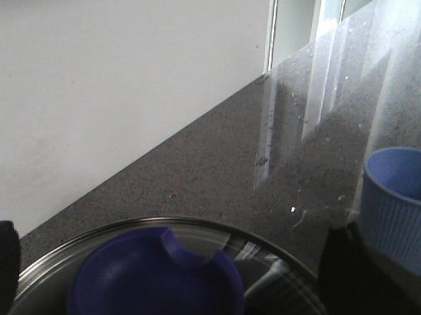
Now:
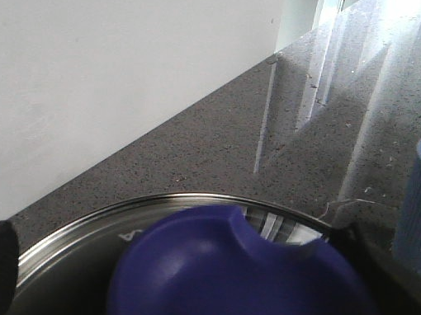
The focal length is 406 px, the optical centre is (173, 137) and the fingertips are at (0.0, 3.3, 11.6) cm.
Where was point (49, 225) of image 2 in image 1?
[57, 241]
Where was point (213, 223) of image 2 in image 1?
[149, 239]
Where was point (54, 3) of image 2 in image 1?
[51, 53]
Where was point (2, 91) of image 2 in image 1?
[11, 129]
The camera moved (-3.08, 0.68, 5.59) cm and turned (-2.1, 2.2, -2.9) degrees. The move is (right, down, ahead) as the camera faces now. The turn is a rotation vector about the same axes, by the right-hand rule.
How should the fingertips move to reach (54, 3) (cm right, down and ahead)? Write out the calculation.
In image 1: (51, 53)
Lens distortion: small
Corrected for the turn = (51, 53) rotated by (2.1, -2.2, 2.9) degrees = (38, 30)
Parallax in y = 30 - 3 = 27 px
Pixels from centre = 30 - 137 = -107 px
Depth = (focal length * move down - pixels from centre * move ahead) / parallax = (406 * 0.68 - (-107) * 5.59) / 27 = (276.08 - (-598.13)) / 27 = 874.21 / 27 = 32.4 cm
Right of the camera = (x - centre x) * depth / focal length = (54 - 173) * 32.4 / 406 = -9.5 cm
Down from the camera = (y - centre y) * depth / focal length = (3 - 137) * 32.4 / 406 = -10.7 cm
Offset = (right, down, depth) - fingertips = (-9.5, -10.7, 32.4) - (0.0, 3.3, 11.6) = (-9.5, -14.0, 20.8) cm
Between the fingers? no
